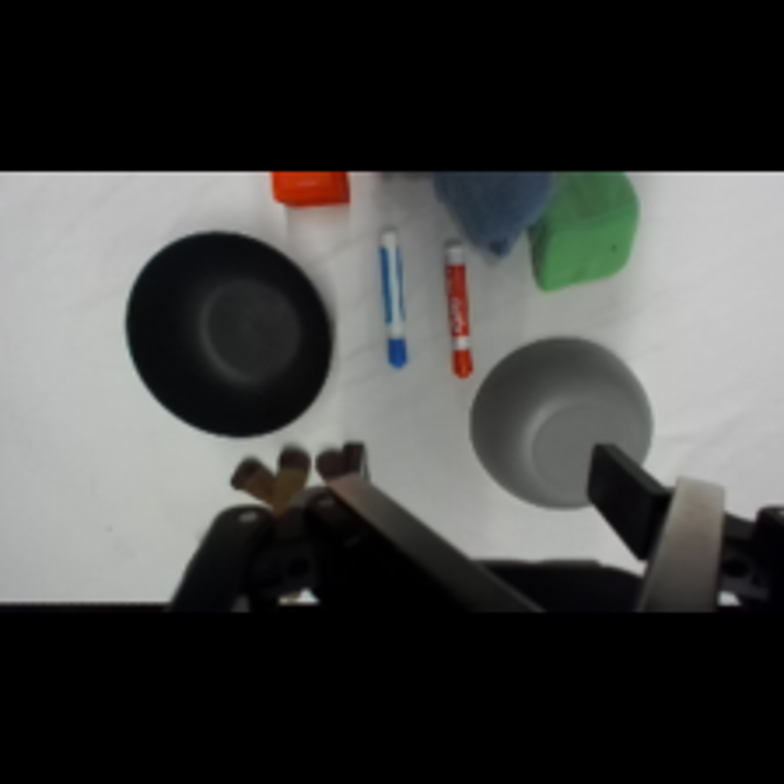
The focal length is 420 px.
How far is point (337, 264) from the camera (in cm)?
40.5
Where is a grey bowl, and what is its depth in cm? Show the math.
Location: (561, 421)
Opposite edges: (491, 475), (624, 367)
Span in pixels = sqrt((624 - 491)^2 + (475 - 367)^2) = 171 px
Actual span: about 16.2 cm
Distance from the camera = focal length * actual span / span in pixels = 420 * 16.2 / 171 = 39.8 cm
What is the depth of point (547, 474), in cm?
38.8
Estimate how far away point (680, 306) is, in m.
0.407
